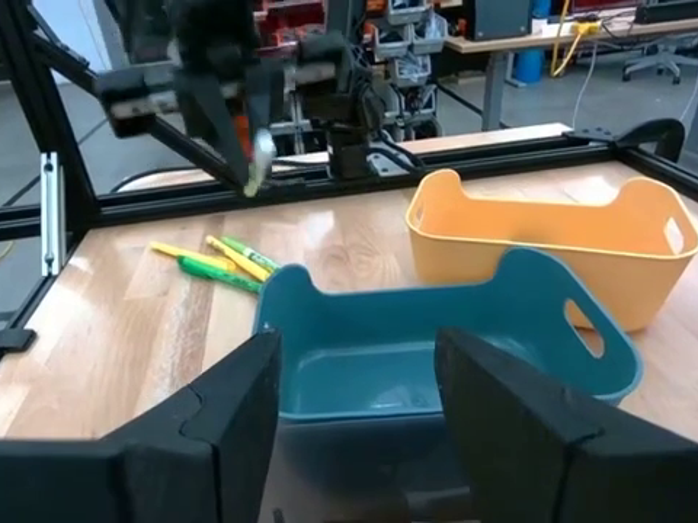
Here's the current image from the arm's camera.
Operator: Does the surface at (130, 256) lie farther from the camera than the surface at (602, 359)? (Y/N)
Robot: Y.
Operator: Guess how far the surface at (194, 455) is from the lens. (in inches) Number only.
Robot: 2
Operator: what is the distance from camera to the surface at (231, 336) minus the distance to the surface at (176, 465)
(in inches) Number only.
Robot: 14
Operator: Give the 3D distance separating the surface at (39, 326) and the surface at (130, 256). (in inches) Number only.
Robot: 5
Operator: depth of the surface at (457, 29)
(in inches) Number only.
Robot: 86
Operator: What is the Euclidean distance between the surface at (176, 465) and the surface at (457, 29), in inches? Number only.
Robot: 96
